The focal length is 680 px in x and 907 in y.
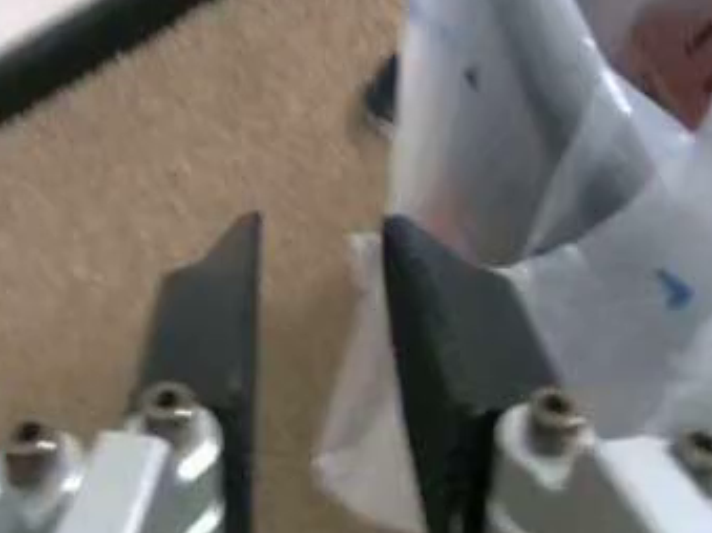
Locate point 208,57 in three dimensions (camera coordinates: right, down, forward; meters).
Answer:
(-0.117, -0.123, 0.530)

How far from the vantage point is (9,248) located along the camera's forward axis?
466 millimetres

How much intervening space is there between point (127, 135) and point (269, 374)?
17.9 centimetres

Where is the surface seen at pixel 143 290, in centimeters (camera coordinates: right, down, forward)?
(-15.0, 1.3, 46.9)

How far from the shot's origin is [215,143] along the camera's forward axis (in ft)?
1.67

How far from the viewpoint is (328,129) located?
522mm

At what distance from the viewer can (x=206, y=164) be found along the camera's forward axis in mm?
503

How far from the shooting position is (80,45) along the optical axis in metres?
0.49

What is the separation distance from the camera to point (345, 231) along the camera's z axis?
0.50 m

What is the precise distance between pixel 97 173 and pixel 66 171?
24 mm

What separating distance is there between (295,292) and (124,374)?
0.12 meters

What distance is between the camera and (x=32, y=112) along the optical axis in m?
0.50

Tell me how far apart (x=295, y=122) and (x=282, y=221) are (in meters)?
0.06

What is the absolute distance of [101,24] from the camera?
49.0 cm

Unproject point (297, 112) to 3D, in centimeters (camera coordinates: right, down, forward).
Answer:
(-4.6, -8.9, 52.4)

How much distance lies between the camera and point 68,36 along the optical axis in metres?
0.48
